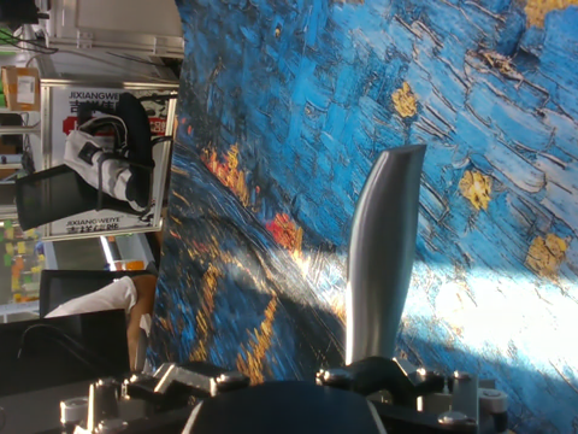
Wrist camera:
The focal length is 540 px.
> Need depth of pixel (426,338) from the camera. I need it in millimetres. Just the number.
348
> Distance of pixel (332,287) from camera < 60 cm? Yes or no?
Yes.
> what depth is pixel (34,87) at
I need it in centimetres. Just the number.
283.7
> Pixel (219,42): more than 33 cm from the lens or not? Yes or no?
Yes.
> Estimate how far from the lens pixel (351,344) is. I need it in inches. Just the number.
10.6
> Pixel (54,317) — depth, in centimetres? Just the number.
126.1
